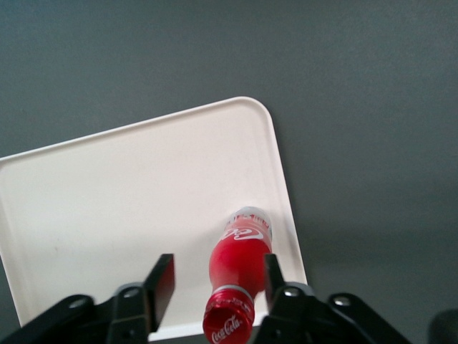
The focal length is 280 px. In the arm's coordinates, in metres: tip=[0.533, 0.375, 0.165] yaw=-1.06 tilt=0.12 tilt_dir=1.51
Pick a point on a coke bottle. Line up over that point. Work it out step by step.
Coke bottle: at (240, 257)
Spot straight below the gripper: (230, 228)
Error right in the image ~ 0.011 m
Error up in the image ~ -0.009 m
Image right, in the arm's axes = (cos(yaw), sin(yaw)) = (cos(-1.06), sin(-1.06)) = (0.489, -0.872)
Image up, in the arm's axes = (-sin(yaw), cos(yaw)) = (0.872, 0.489)
Move = error right * image right + error up * image up = 0.011 * (0.489, -0.872) + (-0.009) * (0.872, 0.489) = (-0.002, -0.014) m
New position = tip + move = (0.533, 0.375) + (-0.002, -0.014) = (0.531, 0.361) m
Length of the move = sqrt((-0.002)**2 + (-0.014)**2) = 0.014 m
Lined up before moving (within 0.02 m)? 0.014 < 0.02, so yes
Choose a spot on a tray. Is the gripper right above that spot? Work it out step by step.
Tray: at (129, 200)
Spot straight below the gripper: (230, 228)
Error right in the image ~ -0.133 m
Error up in the image ~ 0.009 m
Image right, in the arm's axes = (cos(yaw), sin(yaw)) = (cos(-1.06), sin(-1.06)) = (0.489, -0.872)
Image up, in the arm's axes = (-sin(yaw), cos(yaw)) = (0.872, 0.489)
Move = error right * image right + error up * image up = -0.133 * (0.489, -0.872) + 0.009 * (0.872, 0.489) = (-0.057, 0.120) m
New position = tip + move = (0.533, 0.375) + (-0.057, 0.120) = (0.476, 0.495) m
Length of the move = sqrt((-0.057)**2 + 0.120**2) = 0.133 m
Lined up (within 0.02 m)? 0.133 >= 0.02, so no
